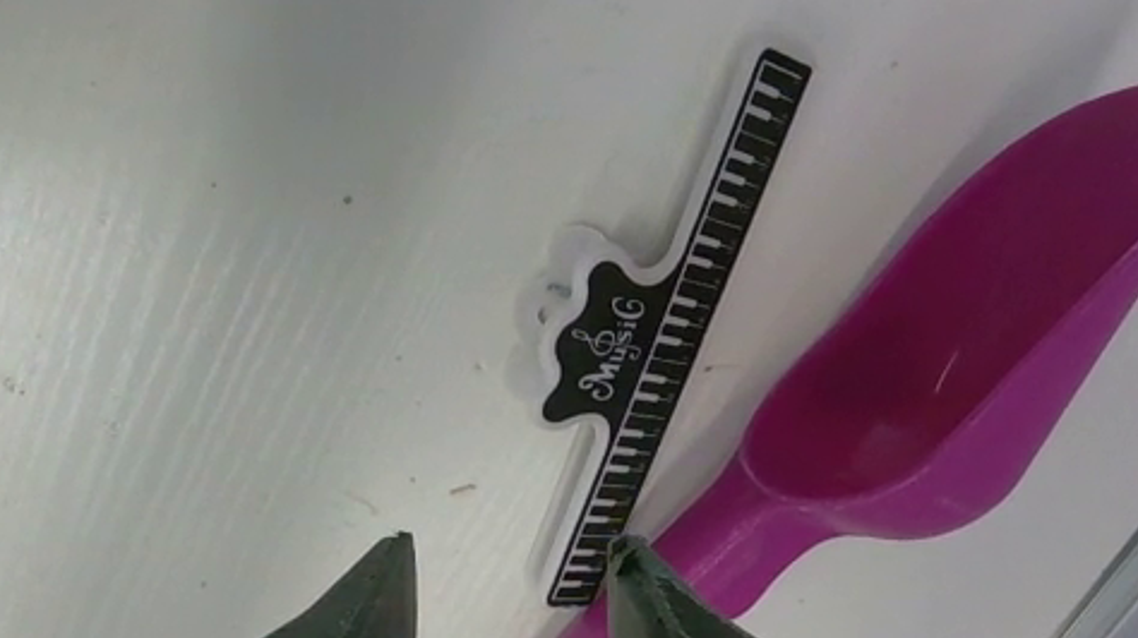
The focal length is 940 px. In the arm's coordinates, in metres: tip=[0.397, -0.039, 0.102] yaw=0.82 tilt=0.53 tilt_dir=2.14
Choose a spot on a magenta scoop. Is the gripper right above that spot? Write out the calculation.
Magenta scoop: at (911, 420)
Spot straight below the gripper: (460, 382)
Offset right in the picture ≈ 0.095 m
Offset up in the picture ≈ 0.001 m
Picture right, in the arm's axes = (cos(yaw), sin(yaw)) = (cos(0.82), sin(0.82)) = (0.682, 0.731)
Picture up, in the arm's axes = (-sin(yaw), cos(yaw)) = (-0.731, 0.682)
Move = offset right · picture right + offset up · picture up = 0.095 · (0.682, 0.731) + 0.001 · (-0.731, 0.682) = (0.064, 0.070) m
New position = tip + move = (0.397, -0.039) + (0.064, 0.070) = (0.461, 0.031) m
Length of the move = √(0.064² + 0.070²) = 0.095 m
Lined up (within 0.02 m)? 0.095 ≥ 0.02, so no
